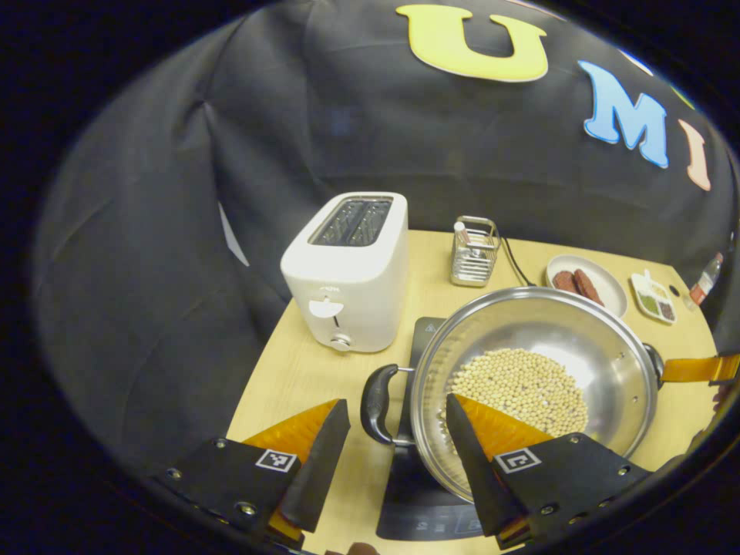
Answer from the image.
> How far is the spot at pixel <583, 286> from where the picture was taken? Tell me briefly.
About 37.2cm from the camera.
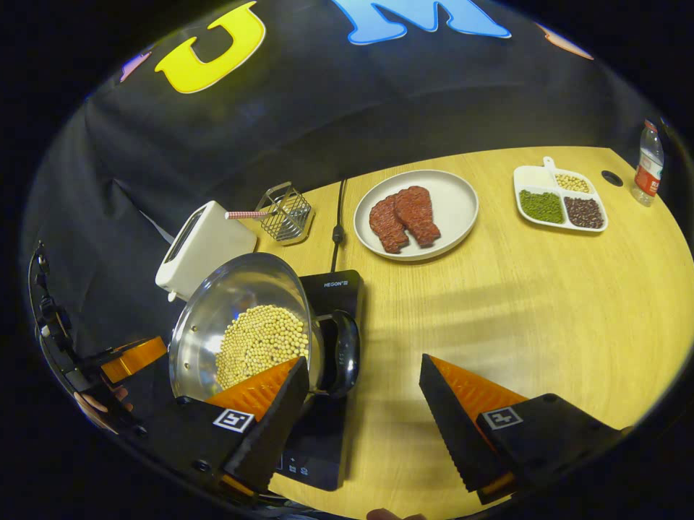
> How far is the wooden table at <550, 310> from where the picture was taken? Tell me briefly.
About 18.8cm from the camera.
